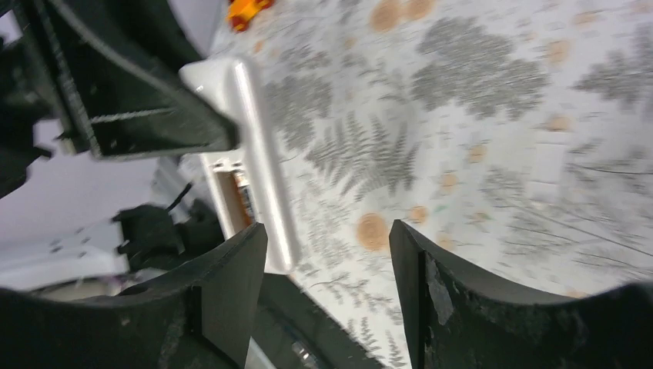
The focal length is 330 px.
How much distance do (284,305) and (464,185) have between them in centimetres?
27.7

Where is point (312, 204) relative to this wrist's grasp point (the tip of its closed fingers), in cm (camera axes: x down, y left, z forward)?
(0.2, 2.1, 26.8)

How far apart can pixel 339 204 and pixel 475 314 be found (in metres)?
0.326

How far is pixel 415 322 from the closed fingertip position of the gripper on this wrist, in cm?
5.7

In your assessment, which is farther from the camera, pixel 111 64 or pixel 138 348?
pixel 111 64

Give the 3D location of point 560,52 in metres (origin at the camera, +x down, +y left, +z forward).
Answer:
(-0.105, -0.178, 0.254)

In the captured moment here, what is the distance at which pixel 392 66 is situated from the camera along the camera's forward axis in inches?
13.93

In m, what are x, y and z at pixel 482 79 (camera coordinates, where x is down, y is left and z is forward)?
(-0.096, -0.134, 0.291)

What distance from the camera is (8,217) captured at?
59.6cm

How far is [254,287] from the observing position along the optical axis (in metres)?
0.124

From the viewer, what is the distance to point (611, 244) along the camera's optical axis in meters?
0.226

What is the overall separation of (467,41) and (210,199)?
18.13 inches

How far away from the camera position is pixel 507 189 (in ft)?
0.892

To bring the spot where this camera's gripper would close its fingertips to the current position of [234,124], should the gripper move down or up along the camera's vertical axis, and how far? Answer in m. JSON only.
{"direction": "up", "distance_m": 0.051}

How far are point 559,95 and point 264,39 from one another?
0.409 meters

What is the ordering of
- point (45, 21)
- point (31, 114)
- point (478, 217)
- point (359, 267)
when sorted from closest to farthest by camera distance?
point (45, 21) → point (31, 114) → point (478, 217) → point (359, 267)

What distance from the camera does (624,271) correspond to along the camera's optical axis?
0.222 metres

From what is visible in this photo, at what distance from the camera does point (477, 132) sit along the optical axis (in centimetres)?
29.1

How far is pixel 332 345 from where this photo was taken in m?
0.380

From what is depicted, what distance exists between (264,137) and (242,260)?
86 mm

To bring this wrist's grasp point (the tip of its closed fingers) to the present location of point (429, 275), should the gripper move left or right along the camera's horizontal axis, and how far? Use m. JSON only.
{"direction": "right", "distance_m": 0.028}

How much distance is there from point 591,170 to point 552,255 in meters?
0.068

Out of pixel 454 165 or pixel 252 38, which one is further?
pixel 252 38

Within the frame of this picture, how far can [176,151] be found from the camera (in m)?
0.179

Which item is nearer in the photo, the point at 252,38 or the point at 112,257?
the point at 112,257

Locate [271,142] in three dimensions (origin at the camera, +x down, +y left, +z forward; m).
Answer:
(-0.025, 0.032, 0.184)

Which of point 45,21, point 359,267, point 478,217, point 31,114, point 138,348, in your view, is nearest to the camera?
point 138,348
